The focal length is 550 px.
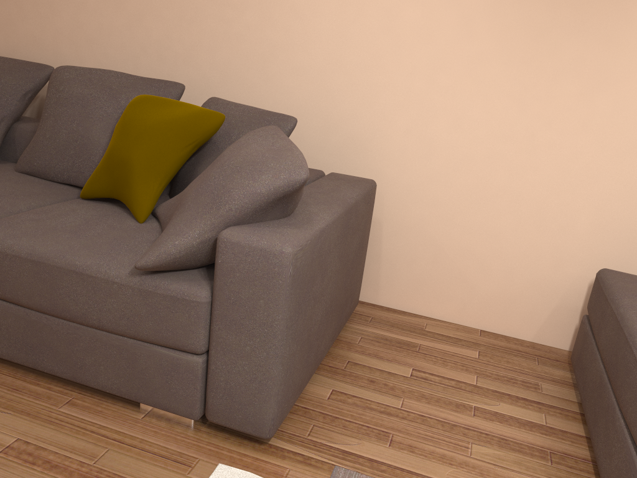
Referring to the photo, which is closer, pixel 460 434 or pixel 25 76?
pixel 460 434

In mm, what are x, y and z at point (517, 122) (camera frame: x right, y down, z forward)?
(971, -570, 2694)

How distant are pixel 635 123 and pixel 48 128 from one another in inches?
110

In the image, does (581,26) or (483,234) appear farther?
(483,234)

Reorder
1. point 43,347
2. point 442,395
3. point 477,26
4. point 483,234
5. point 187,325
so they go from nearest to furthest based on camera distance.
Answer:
1. point 187,325
2. point 43,347
3. point 442,395
4. point 477,26
5. point 483,234

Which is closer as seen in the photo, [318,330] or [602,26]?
[318,330]

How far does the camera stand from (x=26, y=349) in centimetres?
207

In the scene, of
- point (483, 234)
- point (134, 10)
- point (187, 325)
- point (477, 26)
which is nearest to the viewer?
point (187, 325)

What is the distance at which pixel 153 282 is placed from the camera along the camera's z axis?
1.82 m

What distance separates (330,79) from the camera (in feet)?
9.57

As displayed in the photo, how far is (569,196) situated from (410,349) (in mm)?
1081

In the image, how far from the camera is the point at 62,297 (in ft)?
6.35

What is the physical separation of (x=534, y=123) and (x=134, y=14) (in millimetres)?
2278

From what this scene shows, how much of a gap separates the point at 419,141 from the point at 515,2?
0.77 m

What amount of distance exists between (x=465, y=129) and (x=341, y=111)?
65 centimetres

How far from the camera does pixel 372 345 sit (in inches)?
107

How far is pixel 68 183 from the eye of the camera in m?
2.71

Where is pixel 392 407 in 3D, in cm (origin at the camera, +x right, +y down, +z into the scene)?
(30, 68, 223)

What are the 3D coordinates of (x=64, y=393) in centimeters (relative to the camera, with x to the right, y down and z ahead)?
(-95, 58, 206)

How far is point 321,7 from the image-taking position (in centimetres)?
283

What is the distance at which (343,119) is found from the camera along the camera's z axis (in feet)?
9.68

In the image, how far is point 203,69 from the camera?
3.12m

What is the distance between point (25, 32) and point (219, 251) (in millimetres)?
2620
